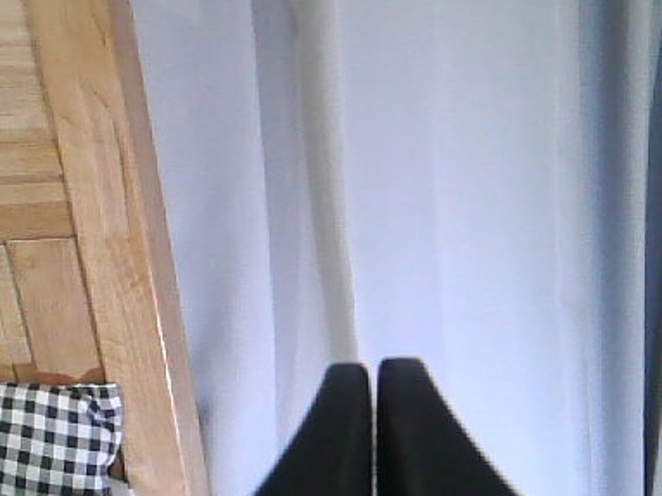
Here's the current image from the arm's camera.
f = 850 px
Q1. For the spot at pixel (261, 175) and the bed frame post at (113, 211), whose distance to the camera is larger?
A1. the spot at pixel (261, 175)

Q2. For the spot at pixel (246, 457) and the spot at pixel (80, 228), whose distance to the camera is larger?
A2. the spot at pixel (246, 457)

Q3. For the spot at pixel (408, 422) and the spot at pixel (451, 168), whose distance to the camera is larger?
A3. the spot at pixel (451, 168)

Q4. For the spot at pixel (284, 237) and the spot at pixel (6, 28), whose distance to the camera is larger?
A4. the spot at pixel (284, 237)

Q5. How far do you reckon the spot at pixel (6, 28) is from the bed frame post at (113, 211)? No need to be exact. Spell it out.
A5. one hundred sixty-six millimetres

Q6. The spot at pixel (284, 237) to the spot at pixel (451, 168), how far? No need to be exact. Spell it out.
A6. one hundred eighty-three millimetres

